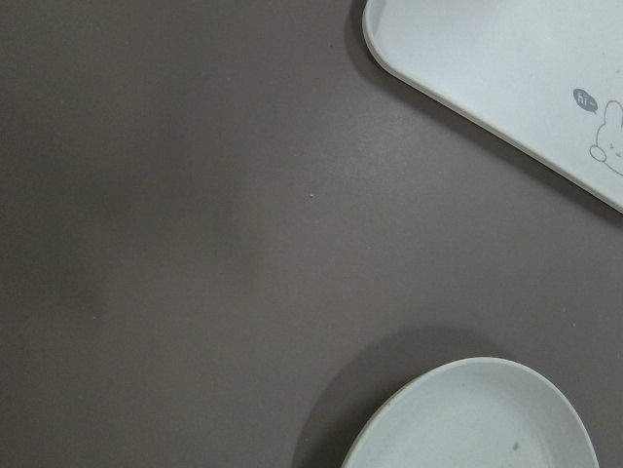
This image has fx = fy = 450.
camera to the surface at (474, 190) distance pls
31.8 cm
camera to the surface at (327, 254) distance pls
27.2 cm
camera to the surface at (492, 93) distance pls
33.1 cm
